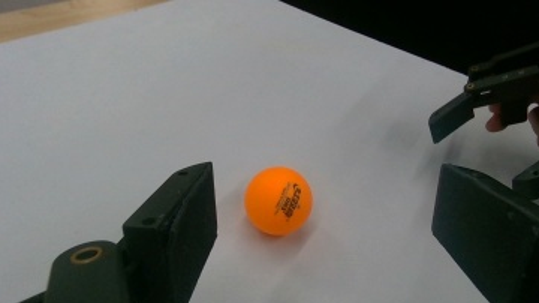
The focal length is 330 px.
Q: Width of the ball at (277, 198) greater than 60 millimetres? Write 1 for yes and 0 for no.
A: 0
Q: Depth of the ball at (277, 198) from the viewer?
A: 17.6 centimetres, roughly.
